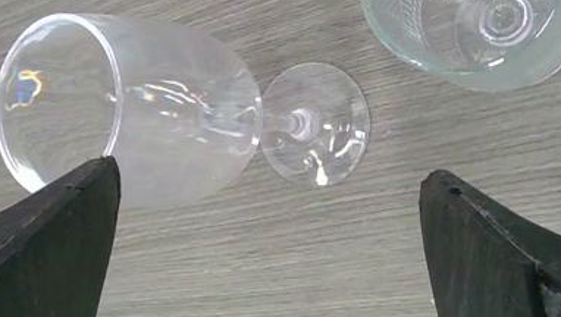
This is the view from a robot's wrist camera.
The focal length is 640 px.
the surface at <175, 81> z distance from camera - 8.0 inches
nearer item, the surface at <457, 182> vs the surface at <504, 272> - the surface at <504, 272>
the surface at <182, 16> distance from viewpoint - 15.5 inches
real distance the surface at <457, 182> to the surface at <232, 210> - 10.0 inches
camera range to the surface at <19, 132> - 8.3 inches
the surface at <232, 210> depth - 14.8 inches
est. distance the surface at <504, 272> to the surface at <175, 81> - 5.2 inches
the surface at <488, 219> z-depth - 4.3 inches
